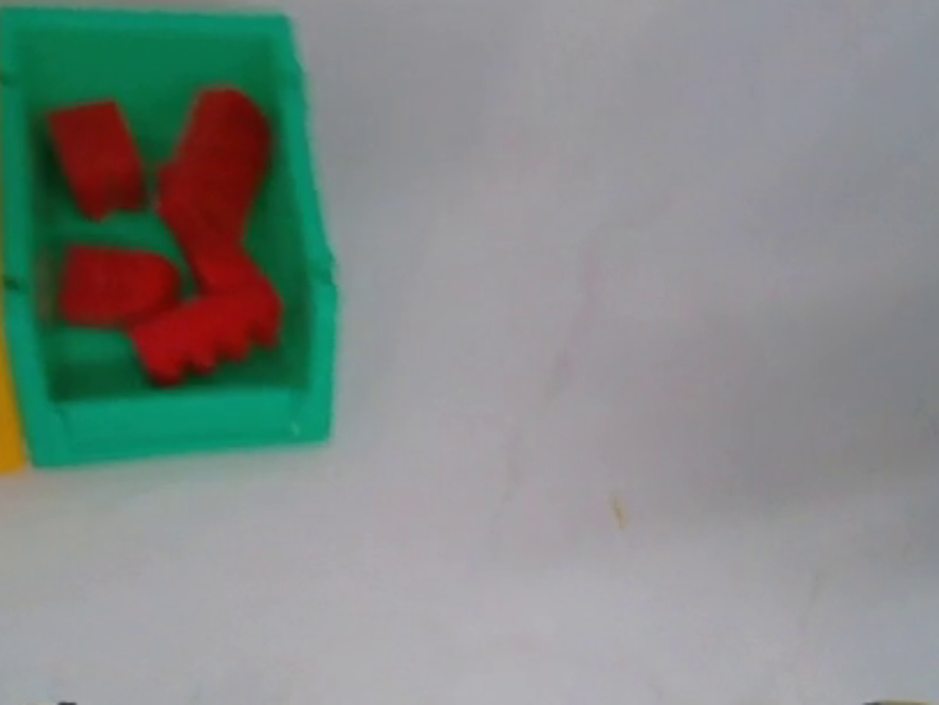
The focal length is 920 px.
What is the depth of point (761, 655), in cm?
43.5
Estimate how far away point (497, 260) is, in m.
0.469
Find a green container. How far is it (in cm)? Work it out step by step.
Position in the image: (89, 406)
Endpoints: (161, 13), (173, 453)
Size in the image = √((173 - 161)² + (453 - 13)²) = 440 px
Physical size ≈ 18.4 cm
Depth = focal length · physical size / size in the image = 920 · 18.4 / 440 = 38.5 cm
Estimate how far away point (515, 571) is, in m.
0.421
